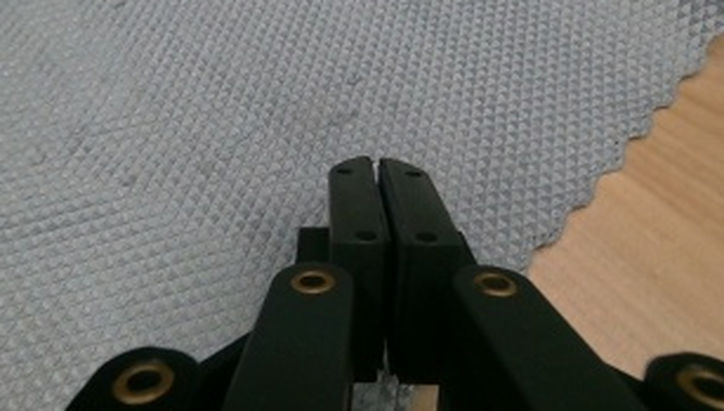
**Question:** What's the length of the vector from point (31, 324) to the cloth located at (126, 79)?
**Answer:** Approximately 6.1 centimetres.

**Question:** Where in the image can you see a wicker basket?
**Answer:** No wicker basket in view, so I can't say.

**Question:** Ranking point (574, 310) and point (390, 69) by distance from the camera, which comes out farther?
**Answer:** Point (390, 69).

